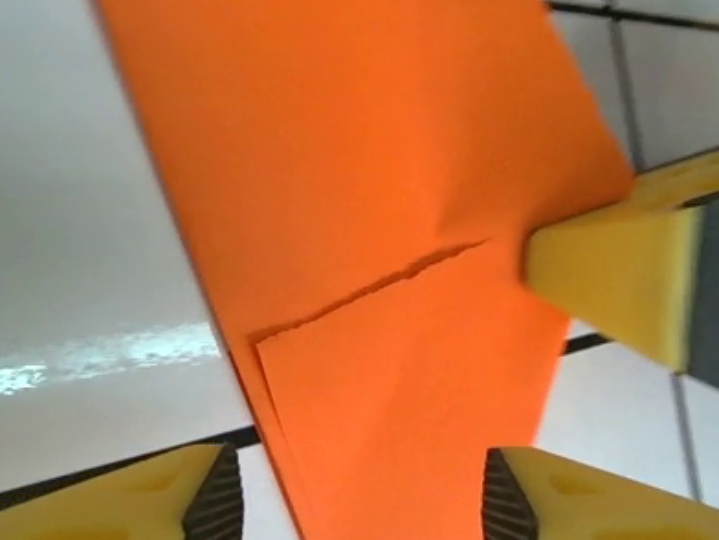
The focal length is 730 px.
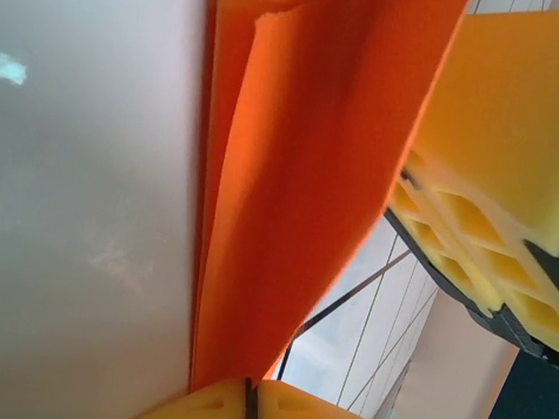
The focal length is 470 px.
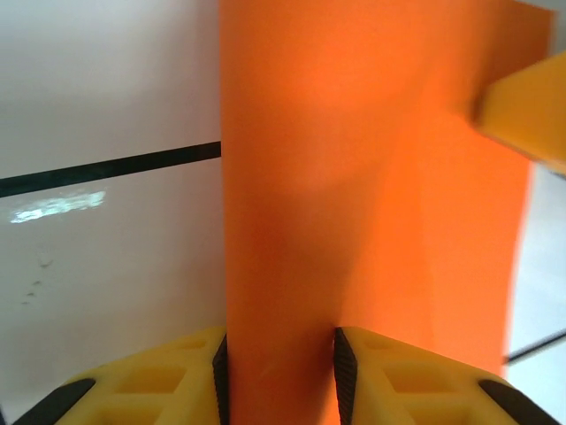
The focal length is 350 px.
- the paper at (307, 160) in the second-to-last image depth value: 3 inches
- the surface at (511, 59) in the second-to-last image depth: 3 inches
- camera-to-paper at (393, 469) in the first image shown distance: 7 inches
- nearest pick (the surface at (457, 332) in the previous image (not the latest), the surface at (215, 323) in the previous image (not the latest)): The surface at (215, 323) in the previous image (not the latest)
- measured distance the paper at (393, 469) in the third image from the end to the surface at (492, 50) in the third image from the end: 4 inches
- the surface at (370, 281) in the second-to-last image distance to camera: 8 inches
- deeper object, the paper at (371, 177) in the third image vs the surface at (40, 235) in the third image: The paper at (371, 177) in the third image
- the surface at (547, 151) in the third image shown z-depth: 4 inches
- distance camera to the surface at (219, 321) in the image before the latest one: 3 inches
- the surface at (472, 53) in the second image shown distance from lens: 3 inches
